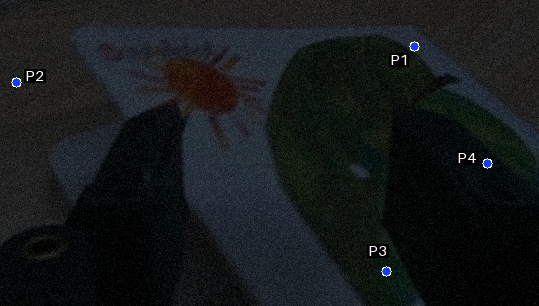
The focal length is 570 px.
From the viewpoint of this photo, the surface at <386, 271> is 14 cm away.
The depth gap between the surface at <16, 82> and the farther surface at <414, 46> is 6 cm.
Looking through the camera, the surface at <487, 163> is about 8 cm away.
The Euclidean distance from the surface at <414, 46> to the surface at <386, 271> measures 13 cm.
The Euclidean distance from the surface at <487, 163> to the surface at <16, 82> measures 16 cm.
